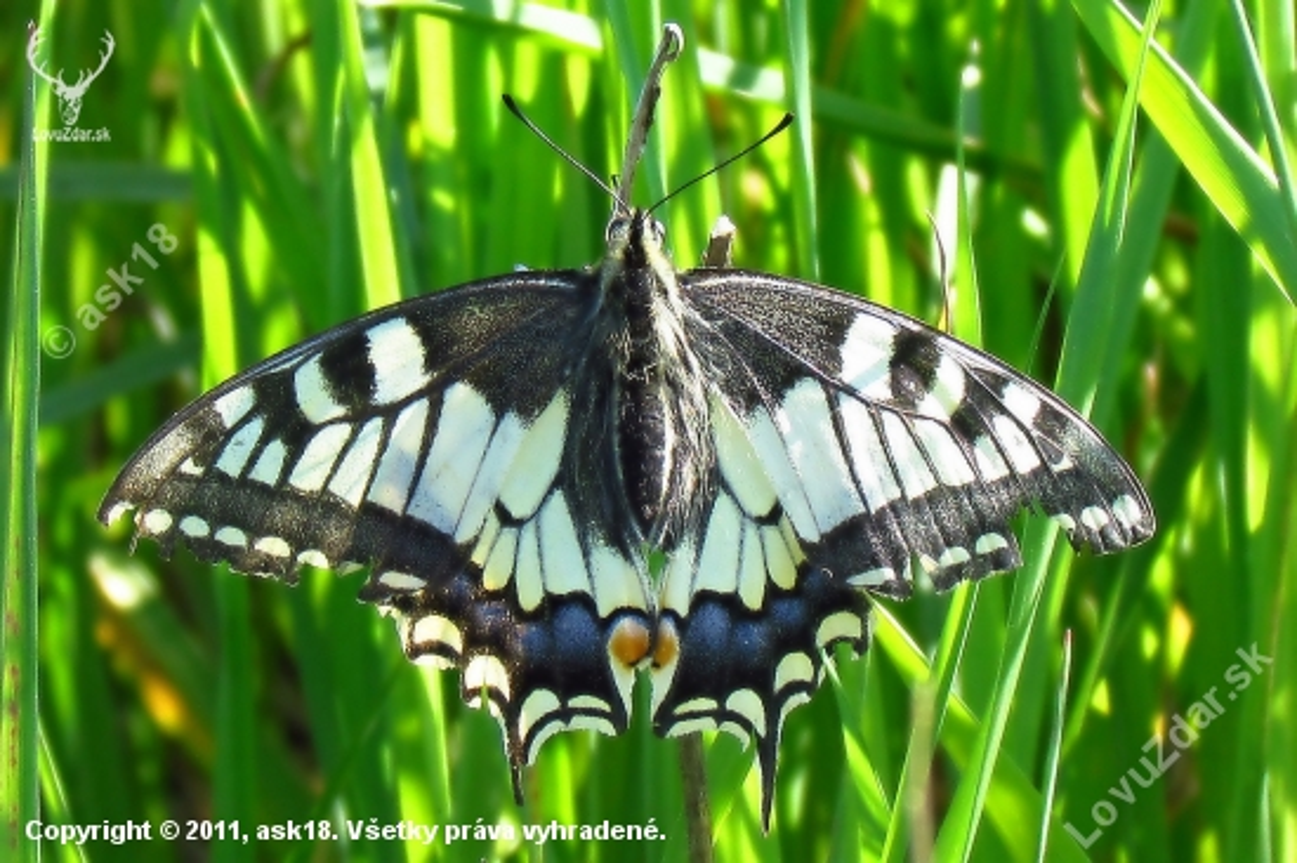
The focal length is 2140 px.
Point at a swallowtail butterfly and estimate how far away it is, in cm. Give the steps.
Pixel: (623, 470)
Edge pixels: (114, 484), (1147, 498)
Span in the image = sqrt((1147 - 114)^2 + (498 - 484)^2) = 1033 px
Actual span: about 7.2 cm
Depth = focal length * actual span / span in the image = 2140 * 7.2 / 1033 = 14.9 cm
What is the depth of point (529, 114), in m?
0.161
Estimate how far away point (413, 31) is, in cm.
16.6
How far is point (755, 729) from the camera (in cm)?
13.7
